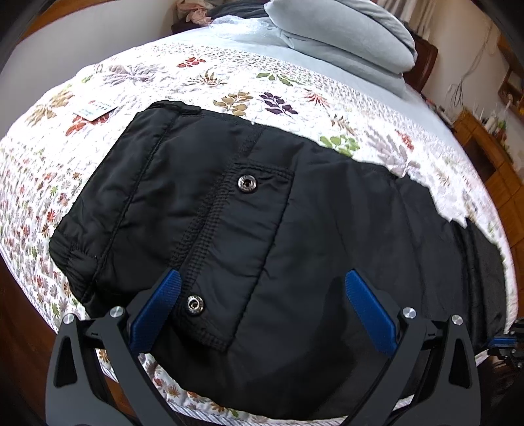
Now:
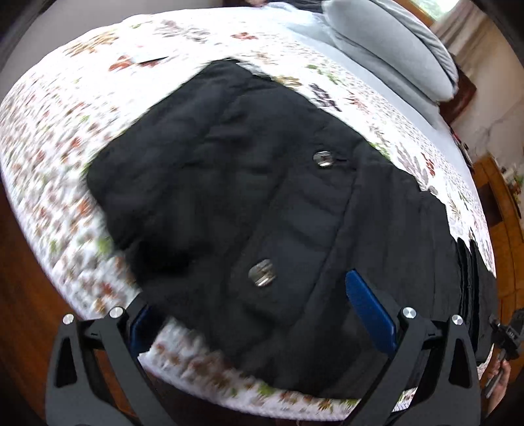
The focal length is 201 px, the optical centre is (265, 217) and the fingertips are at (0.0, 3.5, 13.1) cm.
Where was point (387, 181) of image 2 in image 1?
[342, 181]
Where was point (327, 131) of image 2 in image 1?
[257, 149]
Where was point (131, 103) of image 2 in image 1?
[90, 166]
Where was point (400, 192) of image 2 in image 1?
[360, 189]
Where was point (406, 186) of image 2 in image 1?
[368, 180]
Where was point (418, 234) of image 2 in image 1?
[391, 228]
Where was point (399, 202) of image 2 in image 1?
[360, 199]
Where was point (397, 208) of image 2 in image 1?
[358, 210]
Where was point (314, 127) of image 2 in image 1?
[241, 149]
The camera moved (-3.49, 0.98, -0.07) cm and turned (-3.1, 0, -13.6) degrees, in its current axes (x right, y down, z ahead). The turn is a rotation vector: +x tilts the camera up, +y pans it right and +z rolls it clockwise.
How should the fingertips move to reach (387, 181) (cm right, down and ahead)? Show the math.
Same point in image 1: (342, 181)
Lens distortion: too large to triangulate
Estimated depth ≈ 14.4 cm
Right of the camera ≈ 10.3 cm
Down from the camera ≈ -3.0 cm
Offset = (right, down, depth) - fingertips = (10.3, -3.0, 14.4) - (0.0, 3.5, 13.1) = (10.3, -6.5, 1.3) cm
Would the fingertips close on that exact spot? no
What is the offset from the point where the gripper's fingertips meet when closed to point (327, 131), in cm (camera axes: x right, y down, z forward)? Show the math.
Same point in image 1: (257, 149)
Lens distortion: too large to triangulate
Estimated depth ≈ 13.9 cm
Right of the camera ≈ 4.7 cm
Down from the camera ≈ -6.6 cm
Offset = (right, down, depth) - fingertips = (4.7, -6.6, 13.9) - (0.0, 3.5, 13.1) = (4.7, -10.1, 0.8) cm
Would the fingertips close on that exact spot? no
